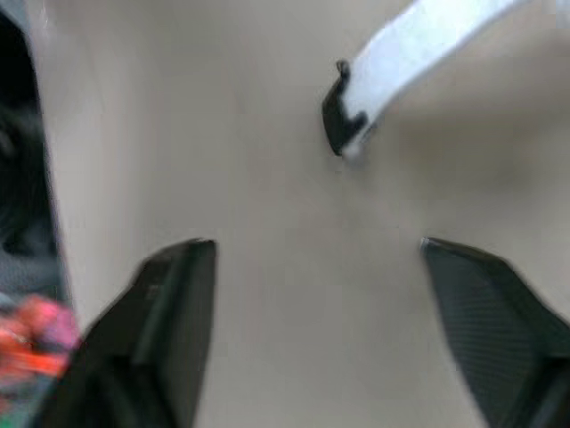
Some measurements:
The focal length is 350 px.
Check whether the distance from the camera to the surface at 388,238 is below 0.047 m. Yes or no?
no
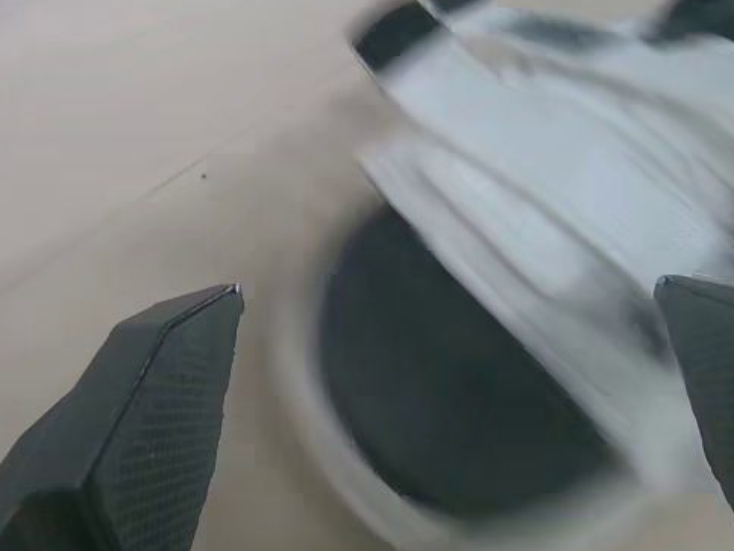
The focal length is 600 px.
Check whether the distance from the camera to the surface at 408,28 is below 0.3 m. Yes or no?
yes
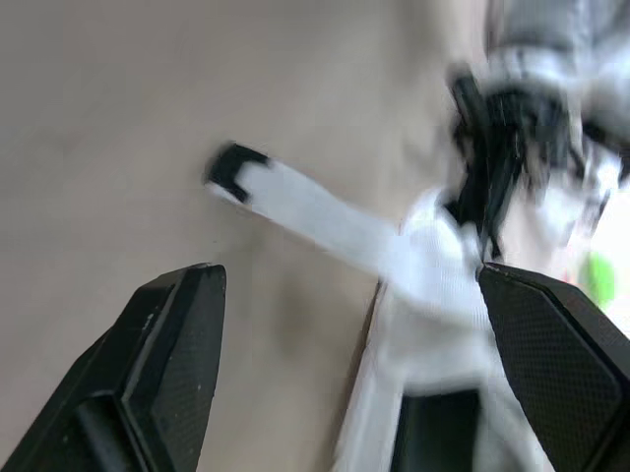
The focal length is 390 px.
Check whether the distance from the camera to the surface at 284,267 is below 0.2 m. Yes or no?
yes
